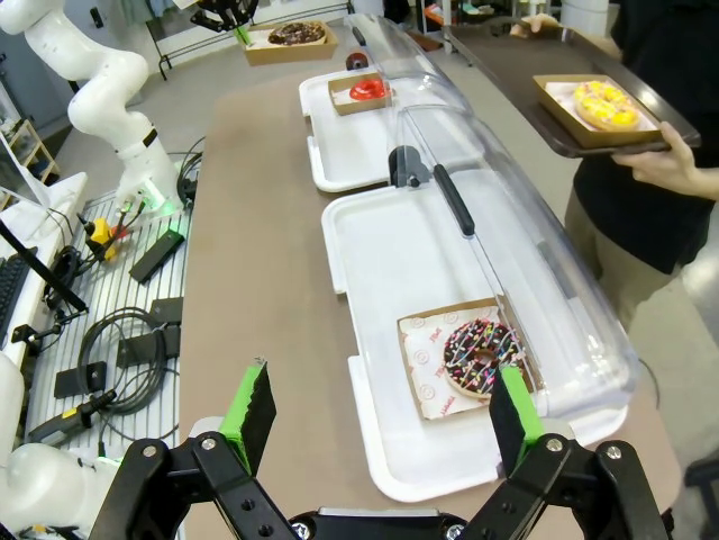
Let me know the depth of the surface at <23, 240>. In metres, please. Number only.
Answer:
0.928
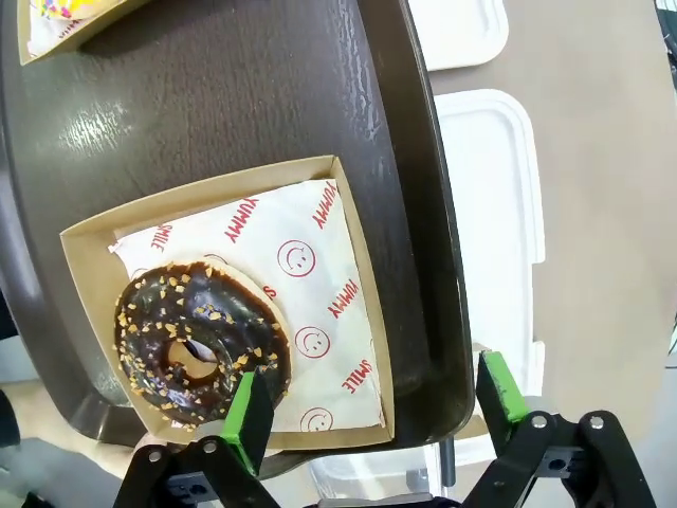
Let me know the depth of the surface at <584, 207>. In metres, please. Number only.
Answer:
0.363
